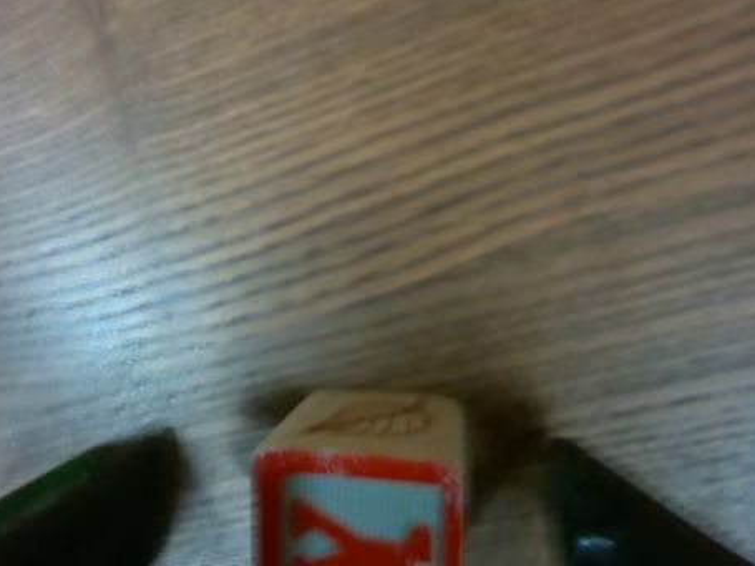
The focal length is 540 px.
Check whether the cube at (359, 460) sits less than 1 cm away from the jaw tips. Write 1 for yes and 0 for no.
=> 0
